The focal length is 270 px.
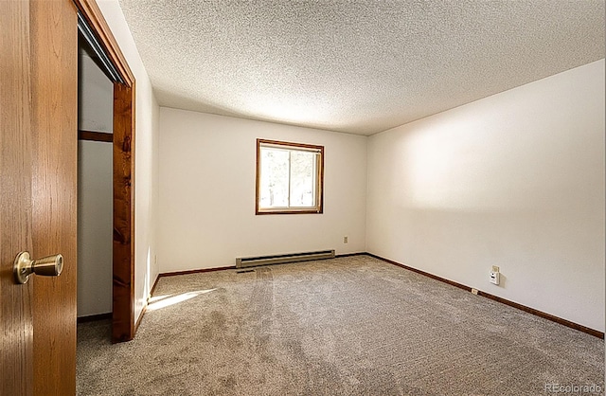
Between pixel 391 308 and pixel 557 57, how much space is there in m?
2.51

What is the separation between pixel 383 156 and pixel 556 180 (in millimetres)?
2419

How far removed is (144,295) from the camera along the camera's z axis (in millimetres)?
2451

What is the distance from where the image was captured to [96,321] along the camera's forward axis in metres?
2.29

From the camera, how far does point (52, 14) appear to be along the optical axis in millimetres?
800

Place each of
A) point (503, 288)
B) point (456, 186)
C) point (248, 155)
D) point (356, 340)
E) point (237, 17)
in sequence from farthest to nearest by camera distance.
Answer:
point (248, 155) > point (456, 186) > point (503, 288) > point (356, 340) > point (237, 17)

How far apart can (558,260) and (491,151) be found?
1.20 meters

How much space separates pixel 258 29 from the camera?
1824 mm

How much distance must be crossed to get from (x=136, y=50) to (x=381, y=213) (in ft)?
12.9

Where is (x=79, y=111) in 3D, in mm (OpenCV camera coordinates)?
(-1858, -719, 2199)

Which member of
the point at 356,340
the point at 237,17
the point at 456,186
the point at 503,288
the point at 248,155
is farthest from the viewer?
the point at 248,155

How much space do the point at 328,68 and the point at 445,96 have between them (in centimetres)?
148

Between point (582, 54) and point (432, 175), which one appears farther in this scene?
point (432, 175)

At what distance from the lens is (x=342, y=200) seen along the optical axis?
15.5 feet

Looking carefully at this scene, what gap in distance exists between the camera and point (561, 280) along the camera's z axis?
233 cm

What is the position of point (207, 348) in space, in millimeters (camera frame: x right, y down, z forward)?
(-678, 1069, 1888)

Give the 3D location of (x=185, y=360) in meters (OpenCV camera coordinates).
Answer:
(-0.78, 1.07, 1.75)

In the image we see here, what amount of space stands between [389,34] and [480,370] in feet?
7.55

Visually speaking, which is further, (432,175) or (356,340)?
(432,175)

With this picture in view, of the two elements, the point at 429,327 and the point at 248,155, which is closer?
the point at 429,327

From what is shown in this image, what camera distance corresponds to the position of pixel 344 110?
348 cm

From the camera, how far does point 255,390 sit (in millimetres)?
1486

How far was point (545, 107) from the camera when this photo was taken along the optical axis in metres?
2.40
